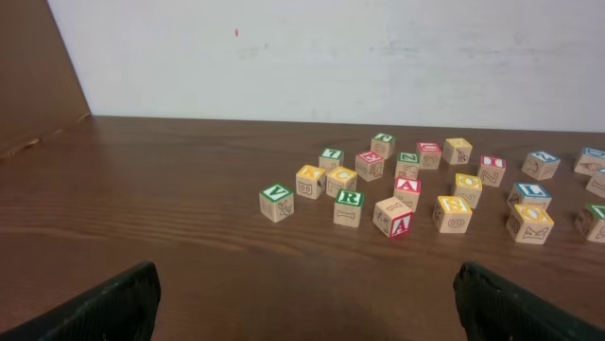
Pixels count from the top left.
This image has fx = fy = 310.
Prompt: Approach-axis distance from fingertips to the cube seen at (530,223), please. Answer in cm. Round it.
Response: 19

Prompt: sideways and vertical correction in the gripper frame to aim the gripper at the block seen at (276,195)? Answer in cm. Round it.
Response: left: 3, then down: 11

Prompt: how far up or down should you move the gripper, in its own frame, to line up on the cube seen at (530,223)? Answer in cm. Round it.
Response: down: 12

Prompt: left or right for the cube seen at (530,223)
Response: right

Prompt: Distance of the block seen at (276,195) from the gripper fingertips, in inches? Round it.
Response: 11

